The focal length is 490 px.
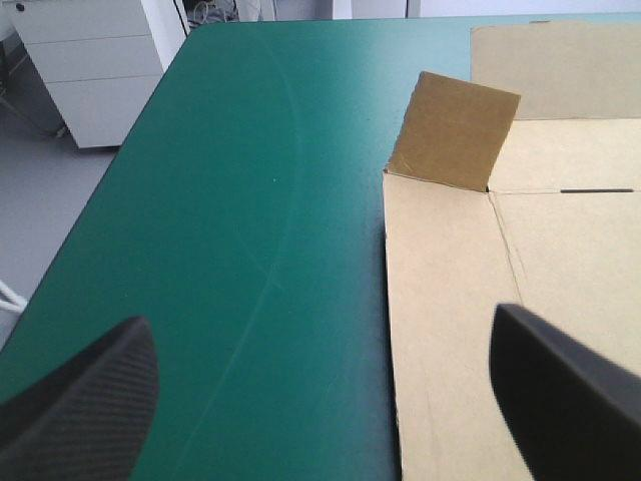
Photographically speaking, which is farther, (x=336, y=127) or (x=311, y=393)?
(x=336, y=127)

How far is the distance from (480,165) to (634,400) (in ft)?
1.200

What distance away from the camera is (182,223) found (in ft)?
1.449

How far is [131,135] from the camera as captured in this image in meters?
0.541

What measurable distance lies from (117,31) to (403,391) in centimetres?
151.5

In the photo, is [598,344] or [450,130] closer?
[598,344]

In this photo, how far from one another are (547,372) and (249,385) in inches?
10.64

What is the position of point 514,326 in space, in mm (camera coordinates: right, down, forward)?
(41, 23, 105)

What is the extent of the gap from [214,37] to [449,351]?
0.541 metres

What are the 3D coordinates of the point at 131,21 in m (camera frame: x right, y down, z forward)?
(-0.549, -0.576, 1.484)

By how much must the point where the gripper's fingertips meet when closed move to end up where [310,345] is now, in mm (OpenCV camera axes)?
(-6, 60, 230)

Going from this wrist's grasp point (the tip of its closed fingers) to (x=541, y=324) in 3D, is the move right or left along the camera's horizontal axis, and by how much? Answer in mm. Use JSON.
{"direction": "right", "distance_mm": 46}

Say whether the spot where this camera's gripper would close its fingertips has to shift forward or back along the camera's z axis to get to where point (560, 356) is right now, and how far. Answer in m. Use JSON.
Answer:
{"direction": "back", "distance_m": 0.030}

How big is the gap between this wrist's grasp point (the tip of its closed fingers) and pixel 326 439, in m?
0.215

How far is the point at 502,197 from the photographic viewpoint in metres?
0.435

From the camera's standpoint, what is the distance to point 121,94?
5.538ft

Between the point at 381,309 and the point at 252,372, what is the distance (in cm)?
10.2

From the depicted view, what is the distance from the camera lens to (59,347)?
1.200 feet

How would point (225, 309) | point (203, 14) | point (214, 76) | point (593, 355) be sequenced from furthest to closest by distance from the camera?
point (203, 14) → point (214, 76) → point (225, 309) → point (593, 355)

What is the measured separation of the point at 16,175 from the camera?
1.844m

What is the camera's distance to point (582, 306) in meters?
0.355

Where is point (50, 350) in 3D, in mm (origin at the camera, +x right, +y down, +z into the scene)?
(-194, 98, 364)

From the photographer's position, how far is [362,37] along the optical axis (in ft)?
2.167

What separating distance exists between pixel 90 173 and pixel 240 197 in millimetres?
1560

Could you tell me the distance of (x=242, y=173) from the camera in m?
0.484

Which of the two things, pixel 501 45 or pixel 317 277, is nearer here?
pixel 317 277

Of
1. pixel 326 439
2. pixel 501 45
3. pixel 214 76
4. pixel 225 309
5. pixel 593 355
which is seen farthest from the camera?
pixel 214 76
